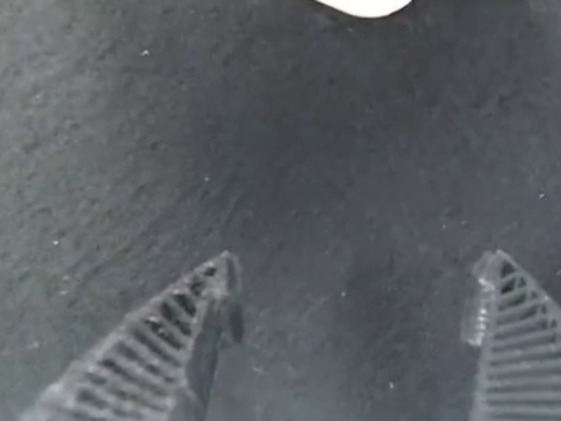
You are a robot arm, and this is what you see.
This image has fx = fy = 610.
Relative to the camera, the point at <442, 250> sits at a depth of 178 millimetres.
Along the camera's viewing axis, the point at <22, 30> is 196 millimetres out.
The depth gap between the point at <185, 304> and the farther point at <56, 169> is 70 millimetres.
